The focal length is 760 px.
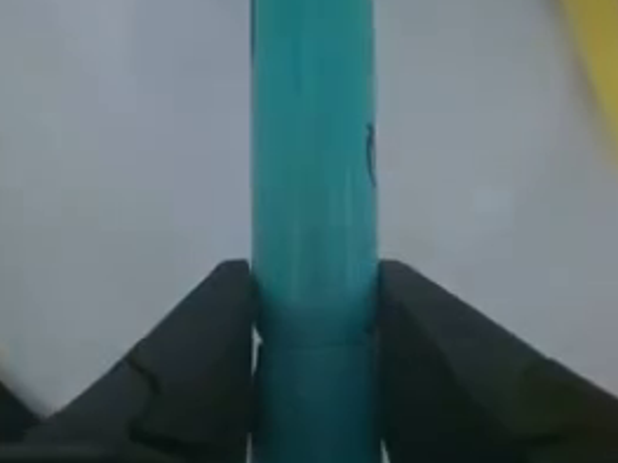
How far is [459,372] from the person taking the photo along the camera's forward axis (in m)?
0.07

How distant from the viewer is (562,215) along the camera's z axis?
190 millimetres

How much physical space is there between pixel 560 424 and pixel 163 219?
0.13 metres

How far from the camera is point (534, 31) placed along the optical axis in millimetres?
161

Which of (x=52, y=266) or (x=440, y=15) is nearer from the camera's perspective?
(x=440, y=15)

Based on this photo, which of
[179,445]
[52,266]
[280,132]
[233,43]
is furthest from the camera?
[52,266]

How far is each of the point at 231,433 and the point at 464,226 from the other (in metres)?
0.12

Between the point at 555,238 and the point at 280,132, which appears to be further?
the point at 555,238

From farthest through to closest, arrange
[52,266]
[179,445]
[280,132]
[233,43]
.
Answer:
[52,266] → [233,43] → [280,132] → [179,445]

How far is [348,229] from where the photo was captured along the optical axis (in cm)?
9.5

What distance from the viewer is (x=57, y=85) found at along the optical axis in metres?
0.16

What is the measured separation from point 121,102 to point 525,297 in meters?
0.12

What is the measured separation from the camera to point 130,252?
0.18 metres

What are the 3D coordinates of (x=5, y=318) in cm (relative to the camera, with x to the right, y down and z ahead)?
(-7.9, 2.2, 19.4)

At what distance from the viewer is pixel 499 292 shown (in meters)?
0.20

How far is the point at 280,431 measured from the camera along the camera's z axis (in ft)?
0.31

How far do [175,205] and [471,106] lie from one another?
0.07 metres

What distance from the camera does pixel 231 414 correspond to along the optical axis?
0.07 meters

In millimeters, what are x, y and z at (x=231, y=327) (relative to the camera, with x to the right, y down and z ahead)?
(-9, 10, 83)

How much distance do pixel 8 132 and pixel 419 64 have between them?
91mm

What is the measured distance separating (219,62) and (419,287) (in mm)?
80

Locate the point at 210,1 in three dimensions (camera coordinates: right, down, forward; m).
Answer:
(-0.020, -0.047, 0.150)

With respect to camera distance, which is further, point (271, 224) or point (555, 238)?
point (555, 238)
